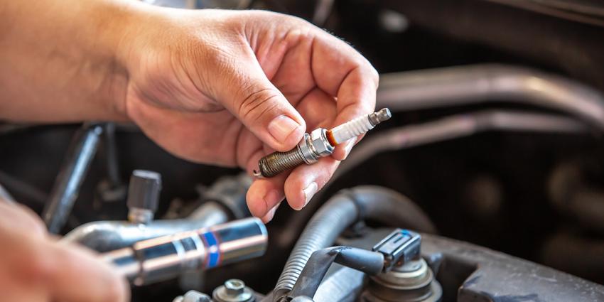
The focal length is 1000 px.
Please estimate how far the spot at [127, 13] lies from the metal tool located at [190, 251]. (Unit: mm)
approx. 179 millimetres
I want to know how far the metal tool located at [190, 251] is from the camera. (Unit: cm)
approx. 51.5 centimetres
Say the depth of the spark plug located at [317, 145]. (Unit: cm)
approx. 52.9 centimetres
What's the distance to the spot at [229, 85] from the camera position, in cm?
approx. 54.7 centimetres
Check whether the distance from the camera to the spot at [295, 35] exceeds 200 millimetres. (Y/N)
Y
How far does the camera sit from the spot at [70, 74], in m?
approx. 0.662 metres
